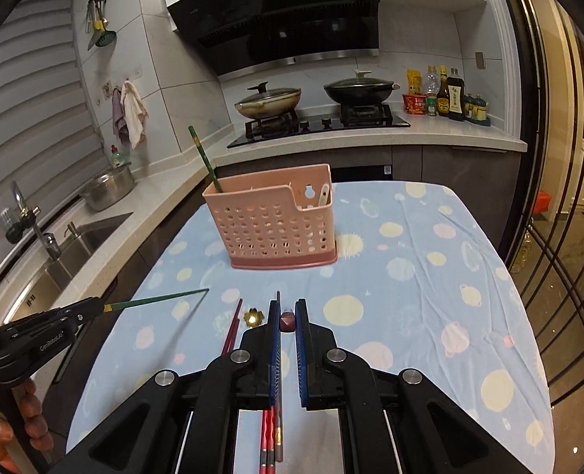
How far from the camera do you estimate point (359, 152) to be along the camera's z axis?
2.666 ft

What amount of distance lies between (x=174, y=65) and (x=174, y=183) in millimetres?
597

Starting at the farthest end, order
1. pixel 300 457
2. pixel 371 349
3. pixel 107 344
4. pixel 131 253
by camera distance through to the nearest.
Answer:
pixel 131 253
pixel 107 344
pixel 371 349
pixel 300 457

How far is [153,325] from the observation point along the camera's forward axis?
1.107 ft

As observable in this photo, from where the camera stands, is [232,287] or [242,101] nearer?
[232,287]

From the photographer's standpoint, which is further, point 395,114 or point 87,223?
point 395,114

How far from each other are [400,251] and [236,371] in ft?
1.213

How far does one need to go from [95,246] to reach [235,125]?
1054mm

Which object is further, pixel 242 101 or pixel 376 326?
pixel 242 101

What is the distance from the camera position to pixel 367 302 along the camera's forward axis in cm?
31.1

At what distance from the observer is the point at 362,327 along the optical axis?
0.282 m

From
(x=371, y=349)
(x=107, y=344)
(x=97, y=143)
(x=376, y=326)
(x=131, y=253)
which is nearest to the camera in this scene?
(x=371, y=349)

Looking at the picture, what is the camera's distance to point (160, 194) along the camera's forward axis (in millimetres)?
681

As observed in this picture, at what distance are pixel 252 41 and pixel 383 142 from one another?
0.846 metres

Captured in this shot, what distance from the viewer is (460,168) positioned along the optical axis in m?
0.755

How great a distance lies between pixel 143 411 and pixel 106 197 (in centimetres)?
101.6

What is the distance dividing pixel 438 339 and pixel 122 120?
122.1 cm

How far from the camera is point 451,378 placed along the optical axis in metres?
0.196

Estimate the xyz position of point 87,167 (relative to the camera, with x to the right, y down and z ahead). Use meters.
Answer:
(-0.965, -0.345, 0.823)

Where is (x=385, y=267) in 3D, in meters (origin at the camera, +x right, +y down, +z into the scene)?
(0.144, 0.046, 0.355)

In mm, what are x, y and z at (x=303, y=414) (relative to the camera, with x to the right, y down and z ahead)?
(13, 185, 207)

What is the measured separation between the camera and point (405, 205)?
0.479m

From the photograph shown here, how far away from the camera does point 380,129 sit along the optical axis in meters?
0.802
